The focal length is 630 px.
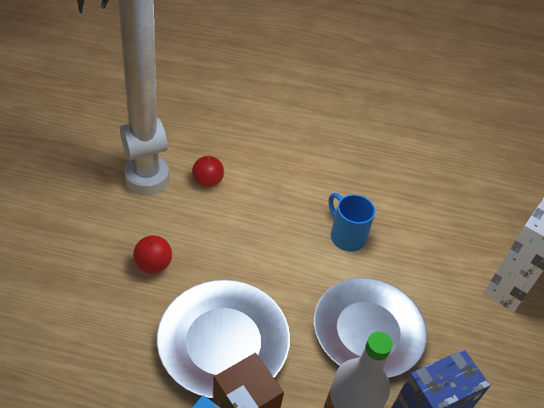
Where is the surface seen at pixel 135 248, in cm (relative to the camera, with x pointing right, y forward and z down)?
(-24.4, 112.4, 8.0)

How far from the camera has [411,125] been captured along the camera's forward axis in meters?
1.48

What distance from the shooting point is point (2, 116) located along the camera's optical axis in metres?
1.39

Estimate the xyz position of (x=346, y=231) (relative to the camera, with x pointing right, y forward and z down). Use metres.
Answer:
(0.140, 1.182, 0.052)

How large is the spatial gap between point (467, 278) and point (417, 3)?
97.0cm

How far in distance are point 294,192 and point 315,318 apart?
1.024ft

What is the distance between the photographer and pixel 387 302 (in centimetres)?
114.4

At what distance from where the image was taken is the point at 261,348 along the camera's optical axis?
3.499 feet

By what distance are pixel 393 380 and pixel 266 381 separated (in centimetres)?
31.5

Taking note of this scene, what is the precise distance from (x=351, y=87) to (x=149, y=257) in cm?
72.3

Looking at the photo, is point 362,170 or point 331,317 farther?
point 362,170

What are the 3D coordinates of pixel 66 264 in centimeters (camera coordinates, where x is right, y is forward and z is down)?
(-37.5, 114.9, 11.1)

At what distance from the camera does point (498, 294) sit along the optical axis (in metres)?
1.16

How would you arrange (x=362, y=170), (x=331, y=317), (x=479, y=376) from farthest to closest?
(x=362, y=170)
(x=331, y=317)
(x=479, y=376)

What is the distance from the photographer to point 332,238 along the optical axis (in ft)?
4.04

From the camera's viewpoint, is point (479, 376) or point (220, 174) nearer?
point (479, 376)

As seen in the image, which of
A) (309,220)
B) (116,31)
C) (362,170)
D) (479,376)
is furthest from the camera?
(116,31)

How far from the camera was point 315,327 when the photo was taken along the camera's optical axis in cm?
108.5

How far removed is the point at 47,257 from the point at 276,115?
610 millimetres

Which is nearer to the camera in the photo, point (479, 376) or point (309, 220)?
point (479, 376)

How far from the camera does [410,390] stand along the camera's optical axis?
0.90 m

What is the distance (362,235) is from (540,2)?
116.8 cm

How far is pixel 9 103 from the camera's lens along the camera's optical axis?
1.42m
